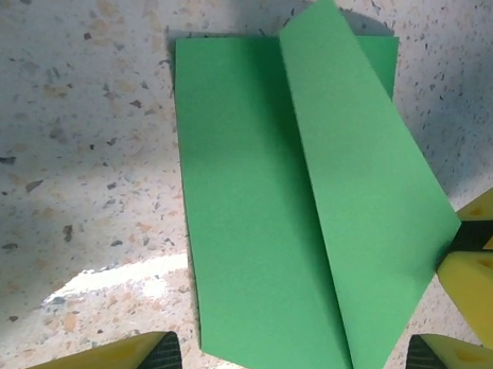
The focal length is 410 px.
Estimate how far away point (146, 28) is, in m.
0.099
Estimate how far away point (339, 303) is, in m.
0.174
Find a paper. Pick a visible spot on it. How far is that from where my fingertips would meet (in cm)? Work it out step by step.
Where the fingertips would meet: at (292, 353), depth ≈ 9.3 cm
Paper: at (269, 252), depth ≈ 14.9 cm
Ahead = object depth - fingertip depth = 14.9 - 9.3 = 5.6 cm
Right of the fingertips ≈ -0.8 cm
Down from the fingertips ≈ -1.6 cm
Total distance = √(ahead² + right² + down²) = √(5.6² + (-0.8)² + (-1.6)²) = 5.9 cm
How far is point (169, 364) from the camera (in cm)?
8.9
